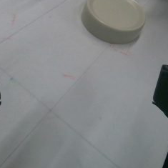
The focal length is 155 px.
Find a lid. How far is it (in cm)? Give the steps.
Location: (113, 18)
Opposite edges: (81, 21), (144, 21)
Apparent size = 144 − 81 = 63 px
Physical size ≈ 8.2 cm
Depth = focal length × physical size ÷ apparent size = 155 × 8.2 ÷ 63 = 20.2 cm
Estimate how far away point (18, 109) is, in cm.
13.7
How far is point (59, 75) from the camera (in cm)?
16.2
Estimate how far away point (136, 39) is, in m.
0.210
